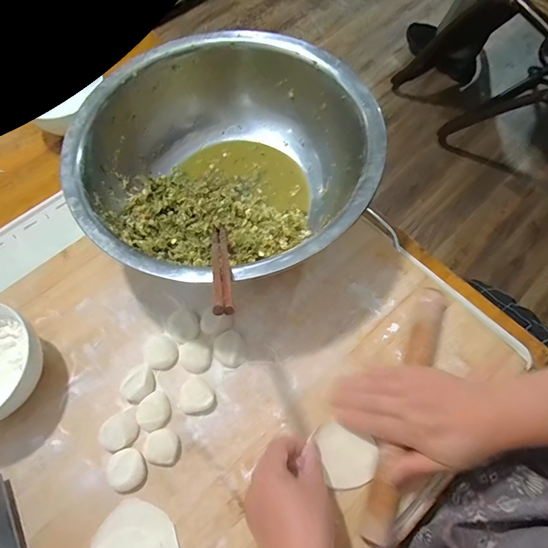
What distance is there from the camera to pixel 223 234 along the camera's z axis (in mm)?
434

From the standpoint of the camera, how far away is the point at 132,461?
0.37 m

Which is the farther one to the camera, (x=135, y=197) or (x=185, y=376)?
(x=135, y=197)

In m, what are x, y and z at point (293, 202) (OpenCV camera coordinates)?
(0.027, -0.097, 0.508)

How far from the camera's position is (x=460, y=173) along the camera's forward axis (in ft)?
4.06

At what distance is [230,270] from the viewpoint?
33.5cm

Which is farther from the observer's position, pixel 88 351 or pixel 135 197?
pixel 135 197

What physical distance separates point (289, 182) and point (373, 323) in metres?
0.23

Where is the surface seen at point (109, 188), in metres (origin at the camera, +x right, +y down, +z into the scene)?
(-0.198, -0.103, 0.447)

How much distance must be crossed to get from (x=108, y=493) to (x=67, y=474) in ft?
0.15

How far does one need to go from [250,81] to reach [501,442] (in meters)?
0.50

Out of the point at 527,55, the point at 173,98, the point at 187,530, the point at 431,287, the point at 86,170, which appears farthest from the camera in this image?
the point at 527,55

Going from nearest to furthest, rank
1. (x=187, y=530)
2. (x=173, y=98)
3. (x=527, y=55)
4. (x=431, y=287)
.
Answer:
(x=187, y=530)
(x=431, y=287)
(x=173, y=98)
(x=527, y=55)

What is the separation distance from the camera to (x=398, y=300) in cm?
44.4

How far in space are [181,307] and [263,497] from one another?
0.737ft

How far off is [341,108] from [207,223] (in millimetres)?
219

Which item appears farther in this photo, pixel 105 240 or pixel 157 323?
pixel 157 323

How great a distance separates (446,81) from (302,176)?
1.22 metres

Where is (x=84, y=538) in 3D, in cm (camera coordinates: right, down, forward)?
(-18.0, 25.1, 35.3)

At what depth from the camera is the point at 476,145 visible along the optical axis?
125.4 cm

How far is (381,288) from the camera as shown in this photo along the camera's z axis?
45.4 cm

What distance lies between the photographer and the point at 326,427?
0.38 m

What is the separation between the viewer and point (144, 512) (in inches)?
14.19
